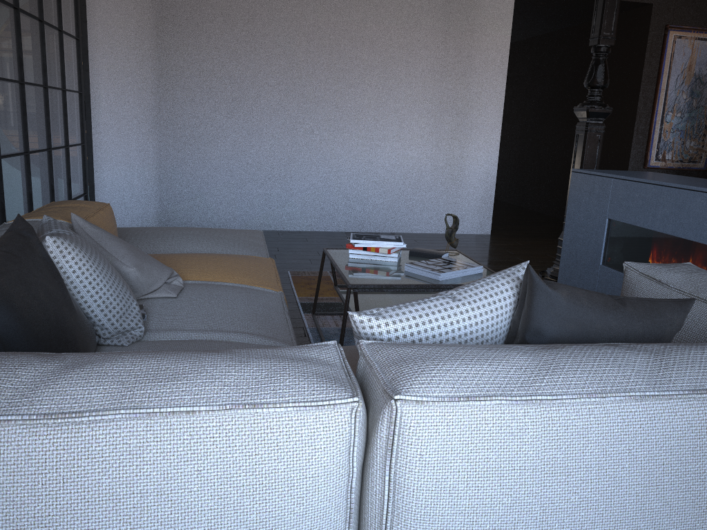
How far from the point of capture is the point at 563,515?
1.01 metres

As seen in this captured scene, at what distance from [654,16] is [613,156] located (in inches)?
57.8

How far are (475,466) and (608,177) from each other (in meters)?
3.28

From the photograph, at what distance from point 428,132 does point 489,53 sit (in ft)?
3.19

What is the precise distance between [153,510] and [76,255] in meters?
1.00

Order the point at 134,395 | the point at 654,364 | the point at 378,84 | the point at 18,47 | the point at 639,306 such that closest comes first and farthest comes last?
1. the point at 134,395
2. the point at 654,364
3. the point at 639,306
4. the point at 18,47
5. the point at 378,84

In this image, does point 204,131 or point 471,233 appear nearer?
point 204,131

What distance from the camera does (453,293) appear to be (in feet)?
4.42

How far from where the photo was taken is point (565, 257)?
430cm

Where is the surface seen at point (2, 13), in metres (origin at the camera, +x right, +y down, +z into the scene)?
(-1.74, -1.26, 3.03)

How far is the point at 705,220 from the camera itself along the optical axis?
3.01 m

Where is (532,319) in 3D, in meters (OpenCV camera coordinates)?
(0.38, 0.11, 1.31)

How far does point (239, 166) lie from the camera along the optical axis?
587cm

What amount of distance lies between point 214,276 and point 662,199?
242 cm

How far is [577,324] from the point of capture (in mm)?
1309

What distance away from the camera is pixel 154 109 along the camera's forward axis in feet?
18.4

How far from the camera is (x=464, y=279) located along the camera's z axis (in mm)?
2750

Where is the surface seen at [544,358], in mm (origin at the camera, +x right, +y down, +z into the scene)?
(349, 164, 1119)

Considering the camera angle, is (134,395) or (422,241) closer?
(134,395)

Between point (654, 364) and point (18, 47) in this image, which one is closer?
point (654, 364)

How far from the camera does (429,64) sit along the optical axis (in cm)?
598

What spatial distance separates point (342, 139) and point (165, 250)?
314 cm

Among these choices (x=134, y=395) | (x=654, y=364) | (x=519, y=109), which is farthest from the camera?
(x=519, y=109)
